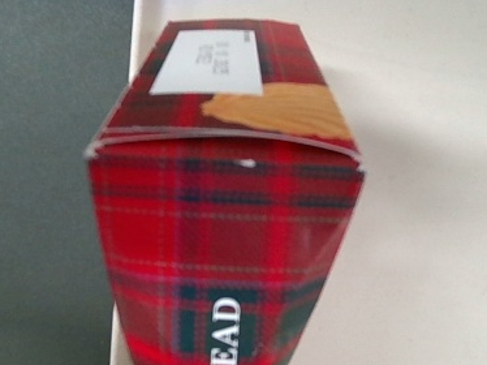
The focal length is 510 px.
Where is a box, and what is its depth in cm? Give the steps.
Location: (227, 254)
Edges: (92, 189), (319, 294)
Size in the image = sqrt((319 - 92)^2 + (294 - 189)^2) = 250 px
Real size ≈ 3.9 cm
Distance = focal length * real size / size in the image = 510 * 3.9 / 250 = 8.0 cm
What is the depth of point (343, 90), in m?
0.221
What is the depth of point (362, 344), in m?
0.262
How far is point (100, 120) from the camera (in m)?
0.218
